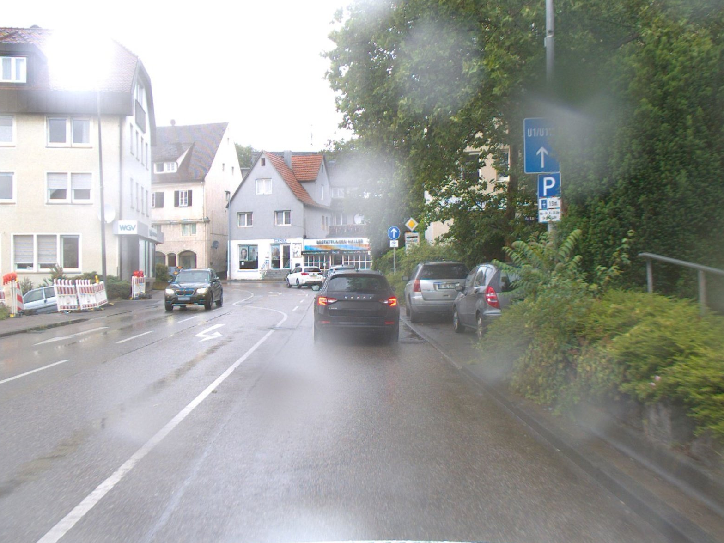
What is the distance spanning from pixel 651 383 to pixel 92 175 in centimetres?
3669

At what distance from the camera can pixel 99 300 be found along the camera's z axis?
32.0 m

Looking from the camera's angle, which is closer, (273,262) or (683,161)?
(683,161)

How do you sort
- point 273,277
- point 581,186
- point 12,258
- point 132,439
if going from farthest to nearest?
1. point 273,277
2. point 12,258
3. point 581,186
4. point 132,439

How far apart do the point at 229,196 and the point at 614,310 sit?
2867 inches

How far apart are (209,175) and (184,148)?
5479 mm

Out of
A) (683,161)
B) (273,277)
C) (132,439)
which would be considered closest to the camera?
(132,439)

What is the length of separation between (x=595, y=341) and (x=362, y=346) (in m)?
7.54

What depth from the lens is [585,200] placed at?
10298 mm

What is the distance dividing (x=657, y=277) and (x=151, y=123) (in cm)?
4250

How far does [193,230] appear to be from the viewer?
73.0 metres

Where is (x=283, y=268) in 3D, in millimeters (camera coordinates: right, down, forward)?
(-7362, -255, 69628)

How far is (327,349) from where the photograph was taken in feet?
46.5

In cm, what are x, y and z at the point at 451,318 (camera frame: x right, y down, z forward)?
(261, 131, 2185)

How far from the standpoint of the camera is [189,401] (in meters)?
8.69

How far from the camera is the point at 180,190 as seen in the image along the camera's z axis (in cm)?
7290

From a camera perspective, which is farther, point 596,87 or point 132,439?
point 596,87

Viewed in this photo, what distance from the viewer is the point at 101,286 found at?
108ft

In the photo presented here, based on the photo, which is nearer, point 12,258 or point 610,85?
point 610,85

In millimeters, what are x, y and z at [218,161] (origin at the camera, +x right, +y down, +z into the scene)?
(-14471, -10493, 74843)

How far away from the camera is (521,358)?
909 centimetres

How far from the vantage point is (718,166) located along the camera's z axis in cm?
900

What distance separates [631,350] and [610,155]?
4450 mm
